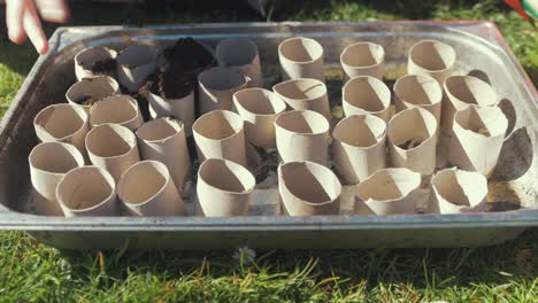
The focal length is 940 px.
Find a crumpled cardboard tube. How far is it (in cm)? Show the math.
Location: (51, 173)
Edges: (40, 214), (59, 142)
Size in the image = √((59 − 40)² + (214 − 142)²) = 74 px
Real size ≈ 6.3 cm
Distance = focal length × real size / size in the image = 940 × 6.3 / 74 = 80.0 cm
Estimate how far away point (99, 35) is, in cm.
95.4
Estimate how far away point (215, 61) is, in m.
0.929
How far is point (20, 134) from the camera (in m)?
0.851
